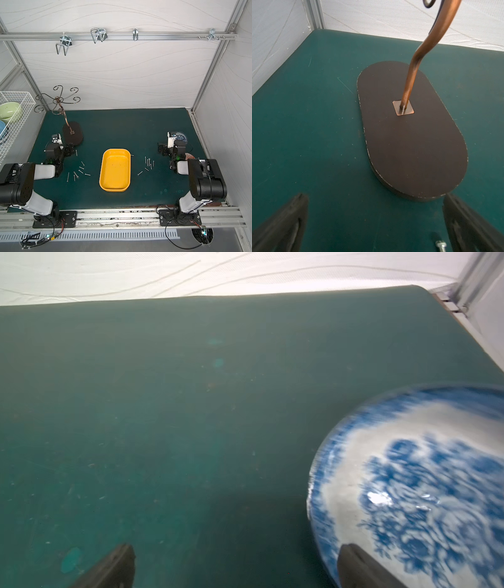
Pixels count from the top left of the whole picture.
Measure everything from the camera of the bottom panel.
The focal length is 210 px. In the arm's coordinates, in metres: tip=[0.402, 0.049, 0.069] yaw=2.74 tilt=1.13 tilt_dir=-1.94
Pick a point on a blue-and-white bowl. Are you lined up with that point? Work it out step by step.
Blue-and-white bowl: pixel (431, 497)
Where the gripper would land, going straight down: (233, 578)
Offset right in the image: about 0.127 m
Offset up in the image: about 0.038 m
Image right, in the arm's axes = (cos(yaw), sin(yaw)) = (cos(2.74), sin(2.74)) = (-0.920, 0.391)
Image up, in the arm's axes = (-sin(yaw), cos(yaw)) = (-0.391, -0.920)
Move = offset right * image right + offset up * image up = 0.127 * (-0.920, 0.391) + 0.038 * (-0.391, -0.920) = (-0.132, 0.015) m
Goal = tip + move = (0.402, 0.049) + (-0.132, 0.015) = (0.270, 0.064) m
Distance to move = sqrt((-0.132)^2 + 0.015^2) = 0.133 m
Lined up (within 0.02 m)? 0.133 >= 0.02, so no
